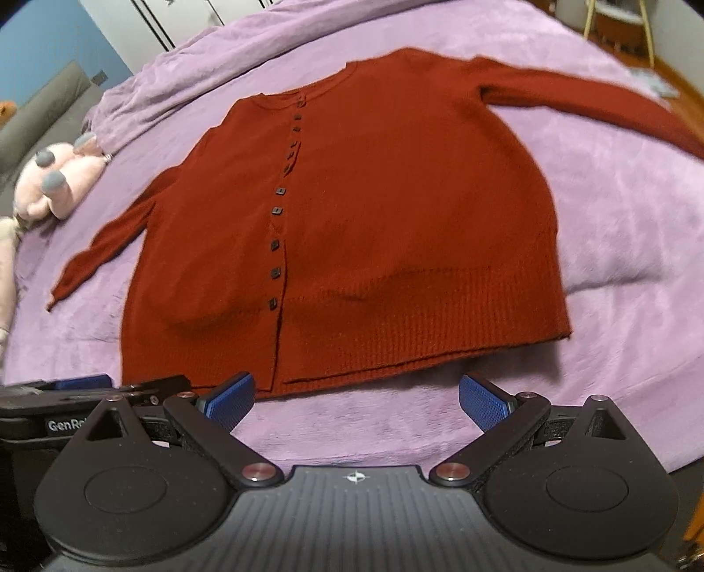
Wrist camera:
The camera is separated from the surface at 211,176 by 40.1 centimetres.
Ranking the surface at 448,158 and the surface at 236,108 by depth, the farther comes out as the surface at 236,108.
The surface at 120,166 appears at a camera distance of 70.6 centimetres.
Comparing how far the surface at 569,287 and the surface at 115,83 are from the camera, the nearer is the surface at 569,287.
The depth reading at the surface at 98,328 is 37.2 centimetres.
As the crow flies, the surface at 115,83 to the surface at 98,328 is 242.3 centimetres.
